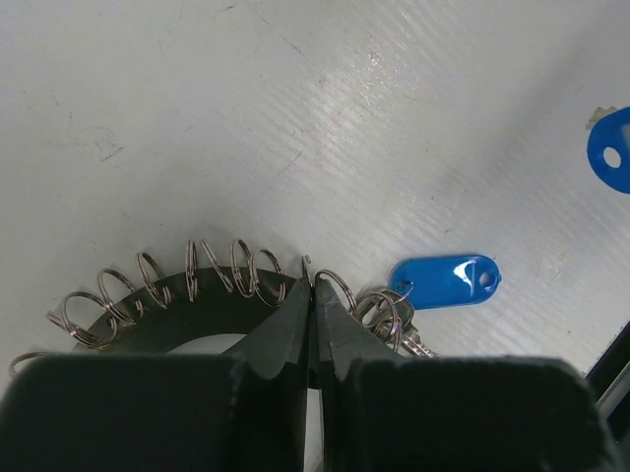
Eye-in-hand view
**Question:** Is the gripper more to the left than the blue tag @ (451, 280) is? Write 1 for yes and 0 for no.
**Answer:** 1

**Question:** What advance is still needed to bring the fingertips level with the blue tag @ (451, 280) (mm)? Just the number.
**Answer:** 9

